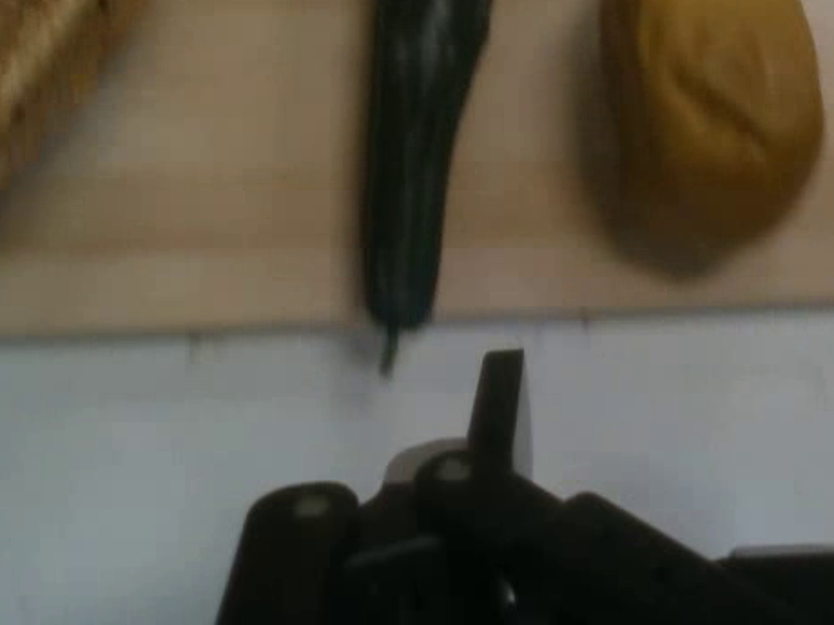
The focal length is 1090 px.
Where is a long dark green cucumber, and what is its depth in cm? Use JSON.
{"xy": [430, 29], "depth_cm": 30.0}
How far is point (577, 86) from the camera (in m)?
0.33
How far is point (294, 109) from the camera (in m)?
0.33
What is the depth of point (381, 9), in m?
0.31
